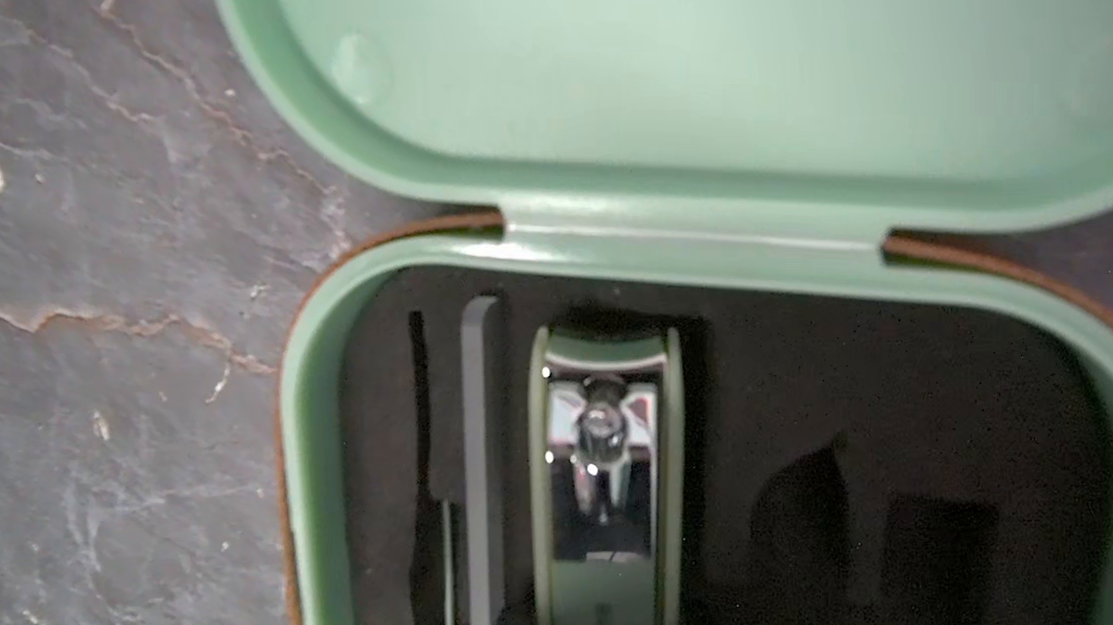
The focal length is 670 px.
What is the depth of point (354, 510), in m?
0.099
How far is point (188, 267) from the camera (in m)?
0.115
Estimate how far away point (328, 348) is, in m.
0.093
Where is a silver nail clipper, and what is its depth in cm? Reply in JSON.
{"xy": [603, 386], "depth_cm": 7.7}
